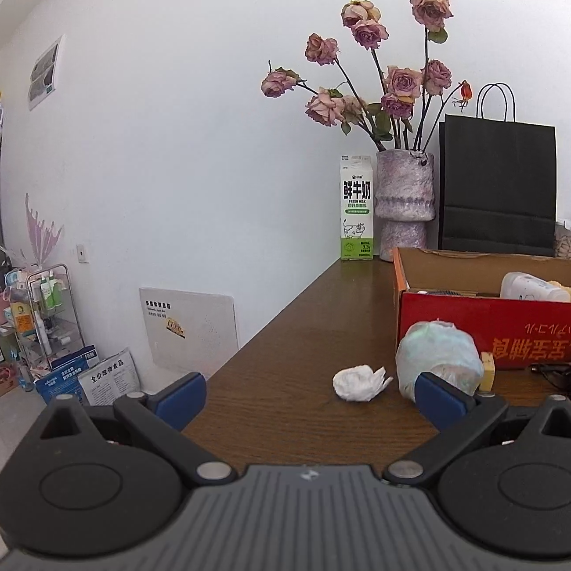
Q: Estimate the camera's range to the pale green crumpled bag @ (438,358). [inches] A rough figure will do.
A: I'd estimate 8 inches.
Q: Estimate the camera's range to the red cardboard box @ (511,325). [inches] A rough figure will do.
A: I'd estimate 10 inches.
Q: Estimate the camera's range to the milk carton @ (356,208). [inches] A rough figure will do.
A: I'd estimate 27 inches.
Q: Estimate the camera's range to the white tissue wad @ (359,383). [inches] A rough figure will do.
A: I'd estimate 10 inches.
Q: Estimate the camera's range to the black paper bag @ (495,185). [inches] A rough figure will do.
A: I'd estimate 22 inches.
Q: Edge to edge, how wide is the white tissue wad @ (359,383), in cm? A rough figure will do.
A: About 3 centimeters across.
